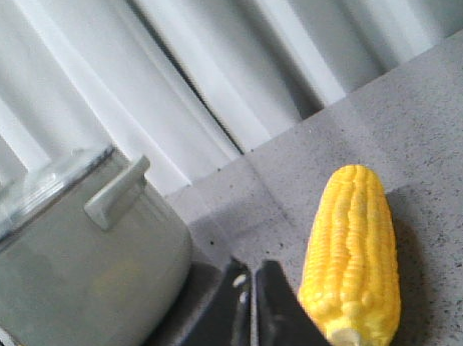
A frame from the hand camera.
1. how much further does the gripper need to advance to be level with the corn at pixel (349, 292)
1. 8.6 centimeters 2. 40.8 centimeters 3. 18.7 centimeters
1.
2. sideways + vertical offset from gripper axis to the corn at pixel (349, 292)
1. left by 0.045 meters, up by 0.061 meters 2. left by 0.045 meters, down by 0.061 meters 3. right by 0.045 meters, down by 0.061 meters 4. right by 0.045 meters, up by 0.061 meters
3.
